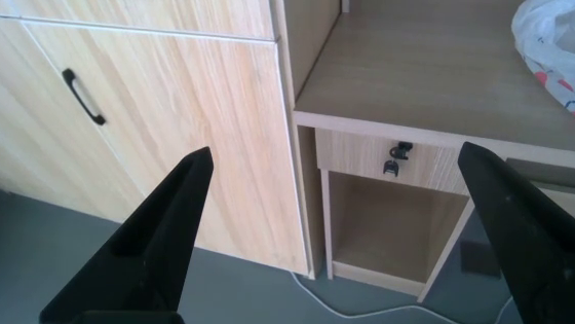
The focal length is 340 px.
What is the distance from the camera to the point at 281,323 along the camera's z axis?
0.944 metres

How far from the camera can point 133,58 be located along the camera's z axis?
1.735ft

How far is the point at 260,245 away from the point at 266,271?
193 mm

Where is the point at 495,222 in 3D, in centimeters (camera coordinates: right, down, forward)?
(6.7, 2.0, 10.5)

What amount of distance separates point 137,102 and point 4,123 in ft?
1.522

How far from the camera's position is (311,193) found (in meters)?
0.707

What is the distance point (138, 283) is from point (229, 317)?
39.13 inches

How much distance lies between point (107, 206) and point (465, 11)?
1049mm

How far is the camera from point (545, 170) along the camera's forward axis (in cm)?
47.5

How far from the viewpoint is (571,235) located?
0.082 m

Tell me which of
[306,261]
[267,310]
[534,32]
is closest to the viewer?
[534,32]

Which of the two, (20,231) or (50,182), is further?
(20,231)

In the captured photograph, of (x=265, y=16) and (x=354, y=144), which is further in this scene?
(x=354, y=144)

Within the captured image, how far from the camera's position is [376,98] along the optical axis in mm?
508

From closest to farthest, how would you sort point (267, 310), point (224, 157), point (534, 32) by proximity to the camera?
point (534, 32), point (224, 157), point (267, 310)

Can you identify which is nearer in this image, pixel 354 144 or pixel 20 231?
pixel 354 144

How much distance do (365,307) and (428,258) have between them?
23.2cm

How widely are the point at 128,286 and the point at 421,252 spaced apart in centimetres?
95.5

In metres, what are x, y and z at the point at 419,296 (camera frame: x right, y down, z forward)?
(0.373, 0.380, 0.918)

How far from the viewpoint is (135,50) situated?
518mm

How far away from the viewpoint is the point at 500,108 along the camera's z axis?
46.9 cm

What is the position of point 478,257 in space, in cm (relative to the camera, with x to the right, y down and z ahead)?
(57.4, 28.6, 96.8)

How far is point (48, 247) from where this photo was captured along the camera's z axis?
46.07 inches
